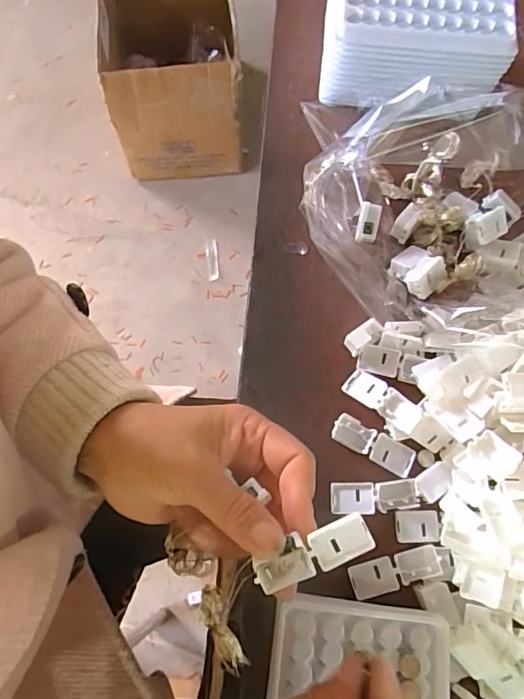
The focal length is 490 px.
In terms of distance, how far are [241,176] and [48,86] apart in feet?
2.020

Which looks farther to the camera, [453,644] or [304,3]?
[304,3]

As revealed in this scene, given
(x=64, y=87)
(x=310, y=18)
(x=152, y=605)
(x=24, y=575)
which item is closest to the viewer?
(x=24, y=575)

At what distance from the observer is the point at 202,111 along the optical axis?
100.1cm

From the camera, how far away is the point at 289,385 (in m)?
0.340

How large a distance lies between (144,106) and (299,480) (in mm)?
965

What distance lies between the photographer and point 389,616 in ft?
0.903

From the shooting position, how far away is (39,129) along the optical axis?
1248 mm

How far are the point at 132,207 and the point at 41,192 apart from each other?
0.233 meters

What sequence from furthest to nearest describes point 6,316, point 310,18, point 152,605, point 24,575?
1. point 152,605
2. point 310,18
3. point 6,316
4. point 24,575

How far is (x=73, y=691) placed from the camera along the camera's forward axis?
0.342 metres

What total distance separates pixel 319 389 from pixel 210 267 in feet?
2.842

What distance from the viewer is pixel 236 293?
114.0 cm

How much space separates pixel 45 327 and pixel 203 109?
84.0cm

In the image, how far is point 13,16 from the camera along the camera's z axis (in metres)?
1.356

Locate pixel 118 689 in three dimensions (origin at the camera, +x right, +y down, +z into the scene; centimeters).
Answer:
(-10.4, 24.6, 35.4)

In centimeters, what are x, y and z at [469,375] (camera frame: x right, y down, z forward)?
(13.2, 1.7, 31.1)

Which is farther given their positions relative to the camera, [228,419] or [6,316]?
[6,316]

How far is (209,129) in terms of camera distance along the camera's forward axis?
1.048m

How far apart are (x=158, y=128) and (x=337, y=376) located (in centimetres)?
89.8

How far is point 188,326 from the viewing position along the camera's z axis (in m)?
1.096

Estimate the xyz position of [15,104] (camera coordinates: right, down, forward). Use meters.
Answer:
(-0.640, -0.636, 1.267)

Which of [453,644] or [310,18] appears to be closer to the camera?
[453,644]
